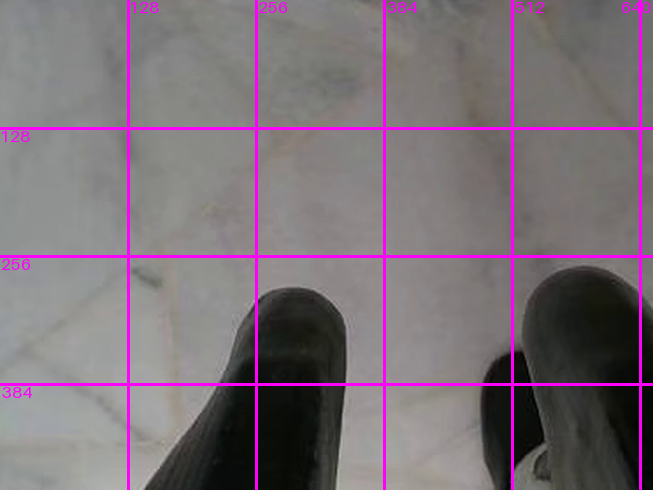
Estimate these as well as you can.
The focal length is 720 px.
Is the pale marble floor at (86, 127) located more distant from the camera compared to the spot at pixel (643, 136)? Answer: Yep
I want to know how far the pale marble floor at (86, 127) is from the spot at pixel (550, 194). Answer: Approx. 427 mm
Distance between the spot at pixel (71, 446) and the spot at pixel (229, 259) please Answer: Approx. 228 mm
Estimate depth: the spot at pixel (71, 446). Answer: Approx. 670 mm
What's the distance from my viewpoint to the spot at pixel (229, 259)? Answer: Approx. 654 mm
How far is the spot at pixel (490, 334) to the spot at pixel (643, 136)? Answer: Approx. 214 mm
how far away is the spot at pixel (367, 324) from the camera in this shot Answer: Approx. 625 mm
